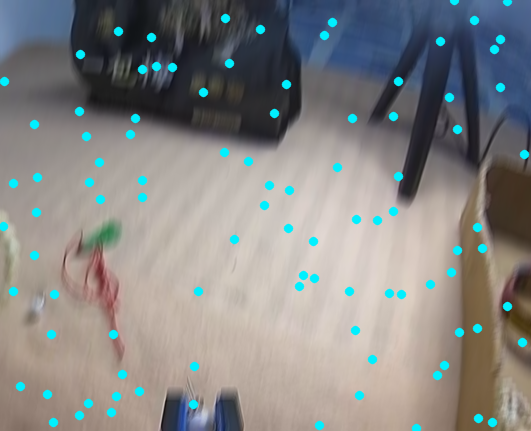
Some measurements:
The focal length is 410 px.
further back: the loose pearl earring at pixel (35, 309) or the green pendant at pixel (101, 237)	green pendant
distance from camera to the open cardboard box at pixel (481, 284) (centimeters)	19.6
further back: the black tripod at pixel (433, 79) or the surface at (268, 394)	black tripod at pixel (433, 79)
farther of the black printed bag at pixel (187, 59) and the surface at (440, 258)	black printed bag at pixel (187, 59)
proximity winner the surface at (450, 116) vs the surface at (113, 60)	surface at (113, 60)
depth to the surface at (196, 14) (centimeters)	32.1
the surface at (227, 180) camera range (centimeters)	31.5
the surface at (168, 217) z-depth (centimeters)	28.0
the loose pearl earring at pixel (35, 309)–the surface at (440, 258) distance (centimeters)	27.1
